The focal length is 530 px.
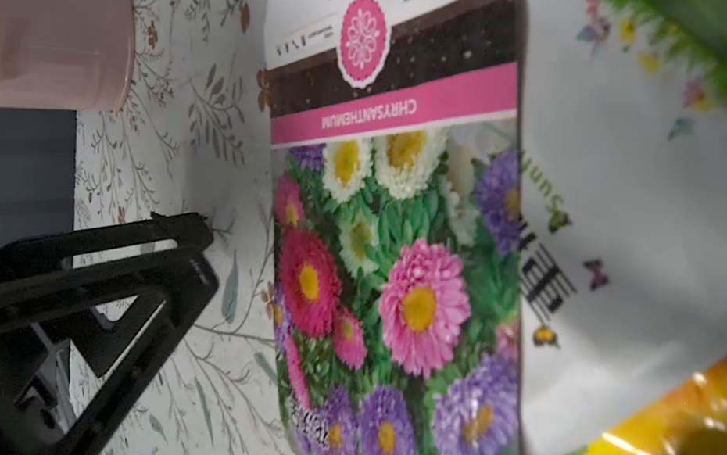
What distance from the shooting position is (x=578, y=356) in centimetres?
11.1

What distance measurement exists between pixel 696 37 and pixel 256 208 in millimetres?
168

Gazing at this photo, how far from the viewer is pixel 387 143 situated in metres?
0.150

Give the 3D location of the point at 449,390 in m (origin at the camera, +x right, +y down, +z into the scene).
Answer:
(0.023, 0.040, 0.140)

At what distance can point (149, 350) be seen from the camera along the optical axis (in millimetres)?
143

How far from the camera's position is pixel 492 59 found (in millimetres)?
119

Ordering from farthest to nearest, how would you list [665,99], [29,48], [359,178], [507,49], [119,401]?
[29,48], [359,178], [119,401], [507,49], [665,99]

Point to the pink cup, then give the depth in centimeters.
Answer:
(5, 19), 27.1 centimeters

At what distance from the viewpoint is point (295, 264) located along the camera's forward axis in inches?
7.60

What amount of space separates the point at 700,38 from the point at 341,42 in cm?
10.3

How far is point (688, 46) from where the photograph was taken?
8.7 centimetres

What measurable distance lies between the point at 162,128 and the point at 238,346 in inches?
4.84

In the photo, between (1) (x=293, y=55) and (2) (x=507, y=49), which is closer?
(2) (x=507, y=49)

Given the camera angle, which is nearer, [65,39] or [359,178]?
[359,178]

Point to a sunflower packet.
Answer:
[654,223]

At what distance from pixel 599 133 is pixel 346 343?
0.102 meters

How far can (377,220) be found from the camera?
0.156 m

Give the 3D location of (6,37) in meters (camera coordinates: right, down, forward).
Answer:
(-0.177, -0.090, 0.275)

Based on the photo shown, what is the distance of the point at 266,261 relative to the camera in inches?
8.49
